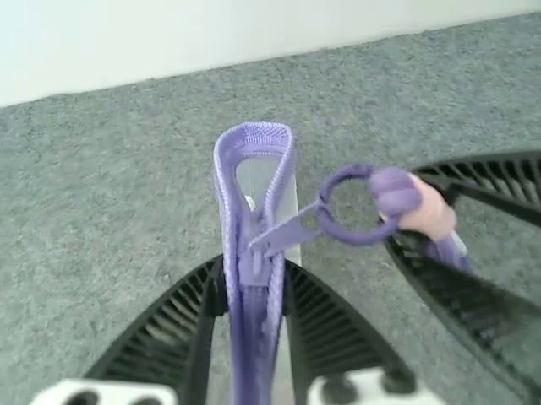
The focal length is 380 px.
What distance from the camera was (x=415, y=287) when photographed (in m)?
0.113

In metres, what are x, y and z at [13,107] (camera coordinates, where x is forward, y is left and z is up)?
(0.431, 0.288, 0.108)

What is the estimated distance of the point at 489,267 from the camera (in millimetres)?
357

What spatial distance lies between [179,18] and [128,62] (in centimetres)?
7.8

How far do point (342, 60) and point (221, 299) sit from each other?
43.5 cm

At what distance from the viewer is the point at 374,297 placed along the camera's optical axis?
342 millimetres

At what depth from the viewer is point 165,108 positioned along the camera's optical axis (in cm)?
43.6

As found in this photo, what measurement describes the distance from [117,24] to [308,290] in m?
0.391

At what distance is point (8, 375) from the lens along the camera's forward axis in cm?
30.3

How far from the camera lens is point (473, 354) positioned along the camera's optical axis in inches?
3.80

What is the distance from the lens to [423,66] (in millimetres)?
478

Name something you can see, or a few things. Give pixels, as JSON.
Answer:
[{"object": "pull ring", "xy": [321, 212]}]

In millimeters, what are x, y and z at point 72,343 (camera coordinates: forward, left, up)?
(316, 162, -117)

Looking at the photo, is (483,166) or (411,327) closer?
(483,166)

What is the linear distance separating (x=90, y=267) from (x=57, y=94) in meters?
0.219

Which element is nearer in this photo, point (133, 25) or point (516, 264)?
point (516, 264)

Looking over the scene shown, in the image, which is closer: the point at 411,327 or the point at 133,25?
the point at 411,327

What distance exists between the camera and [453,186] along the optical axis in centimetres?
11.5
